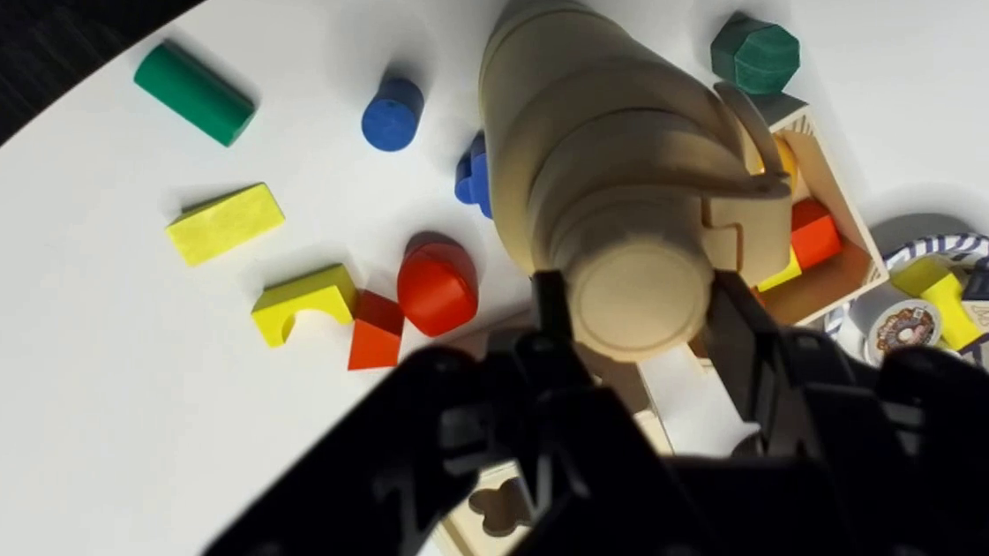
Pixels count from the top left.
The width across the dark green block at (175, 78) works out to three centimetres.
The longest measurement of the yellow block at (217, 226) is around seven centimetres.
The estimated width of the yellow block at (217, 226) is three centimetres.
